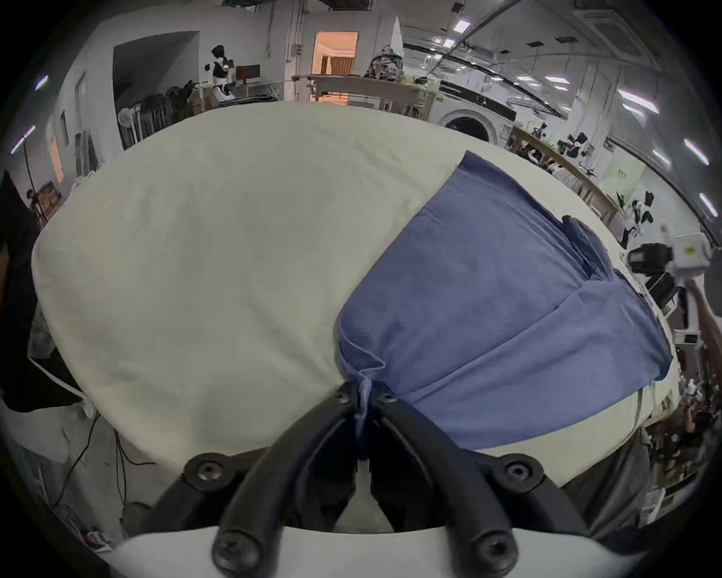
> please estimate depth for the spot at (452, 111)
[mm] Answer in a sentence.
It's 1016 millimetres away.
